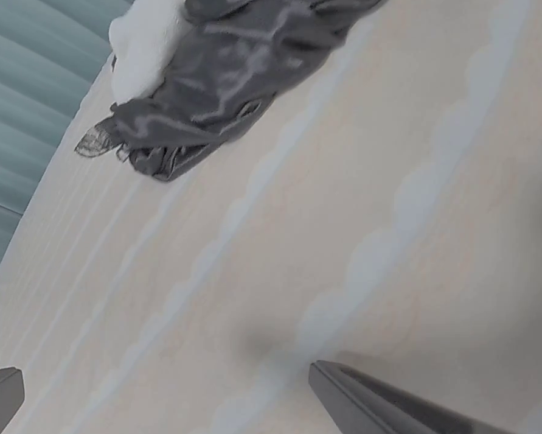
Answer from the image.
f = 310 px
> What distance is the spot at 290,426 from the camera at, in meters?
0.108 m.
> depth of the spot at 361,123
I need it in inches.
5.7 in.
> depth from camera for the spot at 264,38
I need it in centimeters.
16.1 cm.
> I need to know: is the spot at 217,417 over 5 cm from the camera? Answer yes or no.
Yes.
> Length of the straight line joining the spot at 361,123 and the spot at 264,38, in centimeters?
7.0 cm.
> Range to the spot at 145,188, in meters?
0.269 m.
